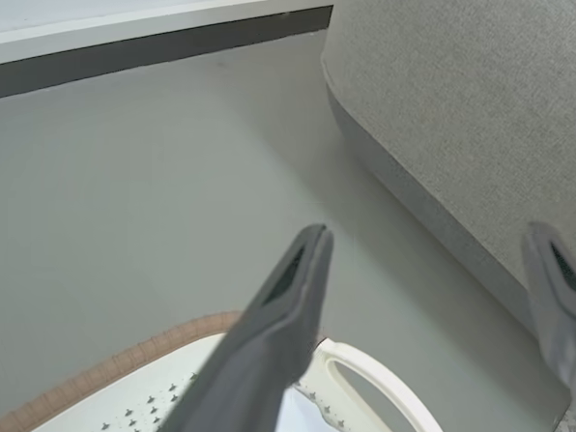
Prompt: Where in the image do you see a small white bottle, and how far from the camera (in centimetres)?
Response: not found

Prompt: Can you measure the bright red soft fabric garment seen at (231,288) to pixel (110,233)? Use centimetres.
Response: no bright red soft fabric garment visible

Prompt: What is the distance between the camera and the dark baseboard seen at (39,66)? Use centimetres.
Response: approx. 55.0 centimetres

